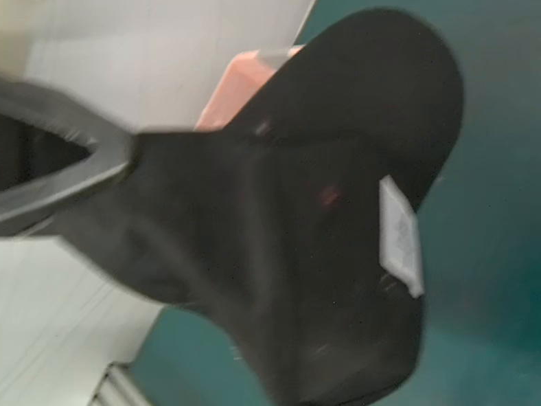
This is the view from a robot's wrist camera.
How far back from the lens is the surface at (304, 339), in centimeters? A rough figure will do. 22 cm.
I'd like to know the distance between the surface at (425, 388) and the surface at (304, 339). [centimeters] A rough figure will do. 22 cm.
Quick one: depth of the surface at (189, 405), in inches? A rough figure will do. 25 in.
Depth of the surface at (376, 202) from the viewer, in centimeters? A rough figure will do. 24 cm.
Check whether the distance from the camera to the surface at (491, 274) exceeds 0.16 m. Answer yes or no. Yes.
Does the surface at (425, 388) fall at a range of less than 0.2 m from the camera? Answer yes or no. No.
